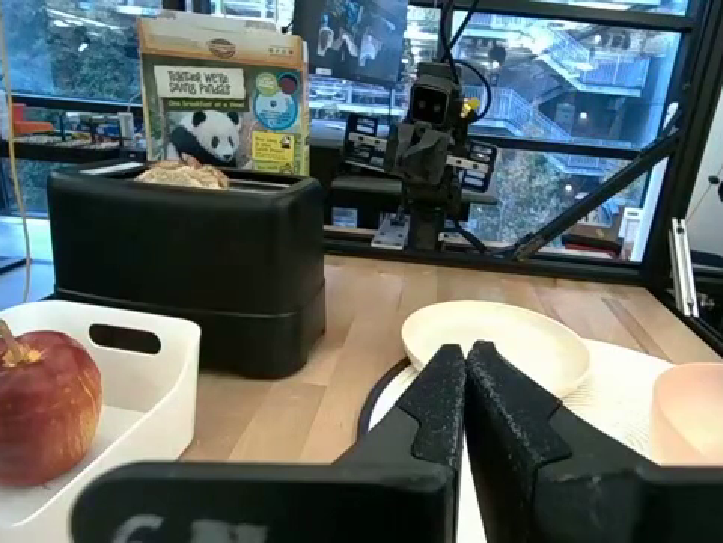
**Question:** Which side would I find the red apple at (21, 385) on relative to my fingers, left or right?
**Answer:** It's left for the red apple at (21, 385).

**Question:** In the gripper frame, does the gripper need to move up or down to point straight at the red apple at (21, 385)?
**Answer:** Go down.

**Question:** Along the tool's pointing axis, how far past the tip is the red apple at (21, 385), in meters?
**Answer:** About 0.130 meters, forward only.

